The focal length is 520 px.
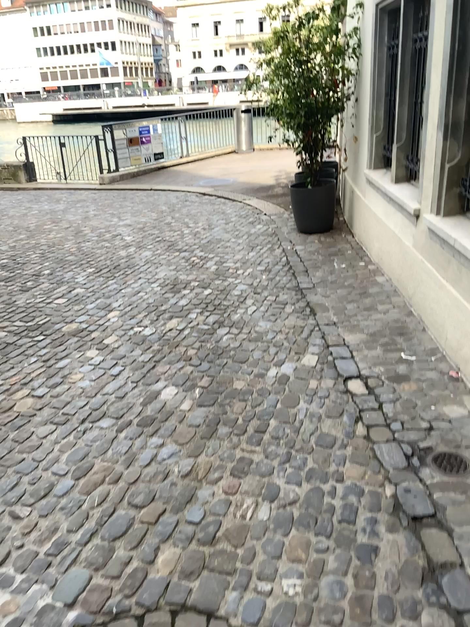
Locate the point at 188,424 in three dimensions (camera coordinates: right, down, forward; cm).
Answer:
(-22, 57, 253)

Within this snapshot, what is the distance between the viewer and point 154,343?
337 cm

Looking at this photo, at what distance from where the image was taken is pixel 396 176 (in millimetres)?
4211

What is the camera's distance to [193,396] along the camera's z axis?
2.75 meters

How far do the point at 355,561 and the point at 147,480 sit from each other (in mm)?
887

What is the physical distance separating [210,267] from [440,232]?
7.33 feet

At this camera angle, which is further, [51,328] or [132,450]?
[51,328]

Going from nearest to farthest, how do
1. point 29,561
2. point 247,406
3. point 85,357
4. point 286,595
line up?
point 286,595 → point 29,561 → point 247,406 → point 85,357

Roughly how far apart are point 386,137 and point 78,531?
3.91 meters

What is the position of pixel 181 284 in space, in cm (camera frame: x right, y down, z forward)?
(-44, -19, 438)

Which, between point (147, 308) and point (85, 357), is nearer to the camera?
point (85, 357)

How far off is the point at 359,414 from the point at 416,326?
1.13m

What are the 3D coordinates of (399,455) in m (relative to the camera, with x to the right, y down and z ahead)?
(0.71, 0.64, 2.22)

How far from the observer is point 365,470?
2.15 metres

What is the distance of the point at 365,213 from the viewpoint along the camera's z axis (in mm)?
4875

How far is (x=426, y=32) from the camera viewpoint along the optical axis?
3654mm

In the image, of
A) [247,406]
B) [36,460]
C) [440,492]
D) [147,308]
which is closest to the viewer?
[440,492]

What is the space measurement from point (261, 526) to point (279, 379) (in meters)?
1.07

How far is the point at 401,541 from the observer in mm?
1801

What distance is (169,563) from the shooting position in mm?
1763

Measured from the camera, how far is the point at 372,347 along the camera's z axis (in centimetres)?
317

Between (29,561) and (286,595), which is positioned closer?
(286,595)

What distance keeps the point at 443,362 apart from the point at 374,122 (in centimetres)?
277
